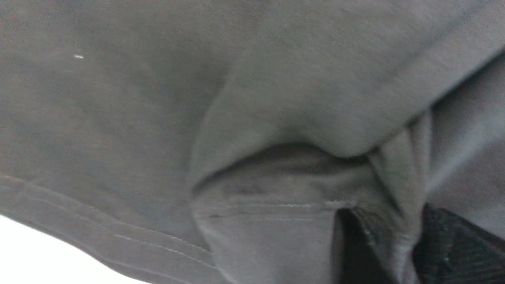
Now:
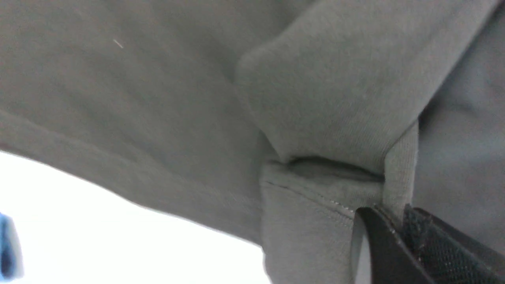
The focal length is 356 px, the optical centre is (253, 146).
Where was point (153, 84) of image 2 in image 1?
[127, 115]
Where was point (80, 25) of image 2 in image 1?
[28, 35]
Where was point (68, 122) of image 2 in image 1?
[16, 161]
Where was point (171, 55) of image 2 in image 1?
[151, 77]
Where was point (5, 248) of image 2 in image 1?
out of view
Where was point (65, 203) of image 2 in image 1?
[18, 261]
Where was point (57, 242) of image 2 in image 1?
out of view
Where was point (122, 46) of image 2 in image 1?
[84, 64]
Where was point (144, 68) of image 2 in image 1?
[115, 94]
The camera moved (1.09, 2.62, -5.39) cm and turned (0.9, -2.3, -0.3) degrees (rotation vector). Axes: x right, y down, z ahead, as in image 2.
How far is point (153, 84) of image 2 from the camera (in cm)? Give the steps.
Same point in image 1: (127, 115)
Lens distortion: small
Corrected for the turn = (127, 115) rotated by (-0.9, 2.3, 0.3) degrees = (143, 120)
Shift in y = 120 − 84 = 36 px
Pixels from centre = 120 − 146 = -26 px
Depth = (focal length × move down − pixels from centre × move ahead) ÷ shift = (356 × 2.62 − (-26) × (-5.39)) ÷ 36 = (932.72 − 140.14) ÷ 36 = 792.58 ÷ 36 = 22.0 cm
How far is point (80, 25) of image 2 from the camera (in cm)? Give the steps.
Same point in image 1: (28, 35)
Lens distortion: small
Corrected for the turn = (28, 35) rotated by (-0.9, 2.3, 0.3) degrees = (49, 43)
Shift in x = 49 − 80 = -31 px
Pixels from centre = 49 − 253 = -204 px
Depth = (focal length × move right − pixels from centre × move ahead) ÷ shift = (356 × 1.09 − (-204) × (-5.39)) ÷ (-31) = (388.04 − 1099.56) ÷ (-31) = -711.52 ÷ (-31) = 23.0 cm
